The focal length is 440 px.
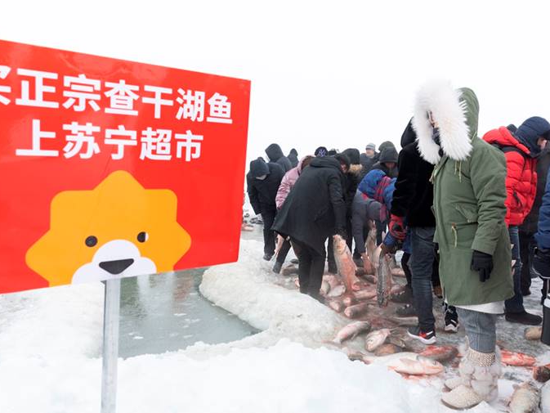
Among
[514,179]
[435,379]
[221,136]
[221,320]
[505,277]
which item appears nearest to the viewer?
[221,136]

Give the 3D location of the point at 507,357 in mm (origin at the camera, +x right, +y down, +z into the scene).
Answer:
(1921, 1253, 3714)

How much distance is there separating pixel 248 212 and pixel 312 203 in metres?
9.31

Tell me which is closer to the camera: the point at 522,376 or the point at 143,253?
the point at 143,253

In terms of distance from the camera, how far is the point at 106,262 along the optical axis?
1.67 meters

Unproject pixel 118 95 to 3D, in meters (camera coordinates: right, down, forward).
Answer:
(-0.58, -0.41, 1.63)

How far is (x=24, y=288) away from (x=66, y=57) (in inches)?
32.1

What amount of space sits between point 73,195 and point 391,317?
13.2 ft

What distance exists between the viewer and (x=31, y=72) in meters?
1.46

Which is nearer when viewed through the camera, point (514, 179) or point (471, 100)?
point (471, 100)

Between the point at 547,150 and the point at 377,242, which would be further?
the point at 377,242

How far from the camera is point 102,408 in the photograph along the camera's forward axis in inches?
70.2

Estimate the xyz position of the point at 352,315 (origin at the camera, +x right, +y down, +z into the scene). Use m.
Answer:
(0.84, 1.18, 4.82)

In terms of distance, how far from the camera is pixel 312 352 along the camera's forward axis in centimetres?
348

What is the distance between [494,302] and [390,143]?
4.36 metres

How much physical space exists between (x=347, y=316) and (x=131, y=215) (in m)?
3.58

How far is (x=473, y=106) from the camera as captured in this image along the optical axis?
2.95 meters

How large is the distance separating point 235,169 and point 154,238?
1.59 ft

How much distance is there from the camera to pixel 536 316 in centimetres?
460

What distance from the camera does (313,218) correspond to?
516 cm

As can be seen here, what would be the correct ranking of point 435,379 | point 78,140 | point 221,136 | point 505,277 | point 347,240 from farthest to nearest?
point 347,240 > point 435,379 > point 505,277 > point 221,136 > point 78,140

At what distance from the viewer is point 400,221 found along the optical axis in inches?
171

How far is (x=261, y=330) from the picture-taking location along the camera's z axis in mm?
4682
